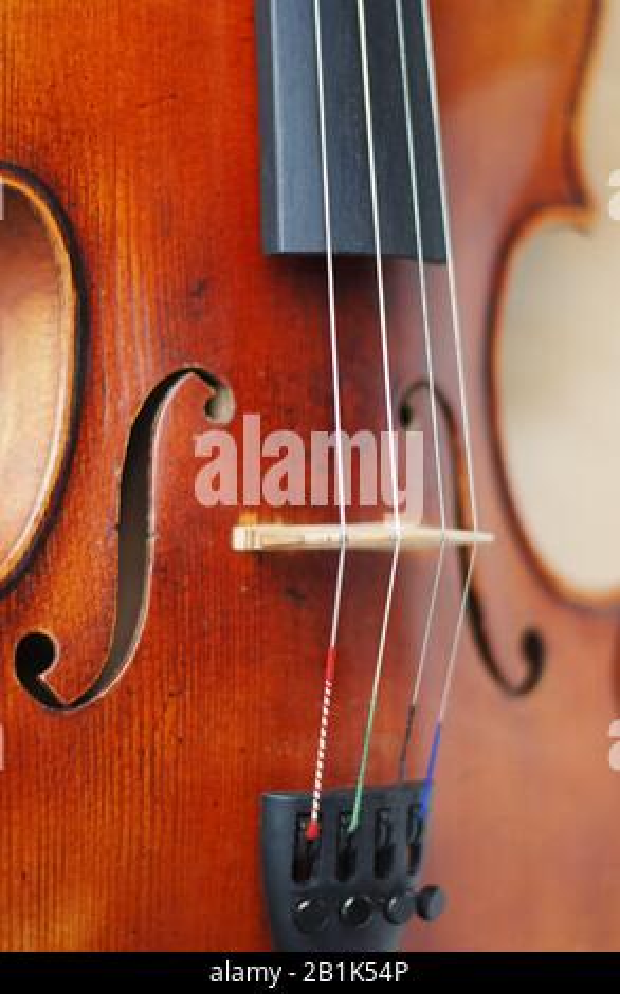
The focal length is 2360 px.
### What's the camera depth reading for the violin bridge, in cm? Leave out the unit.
37.7

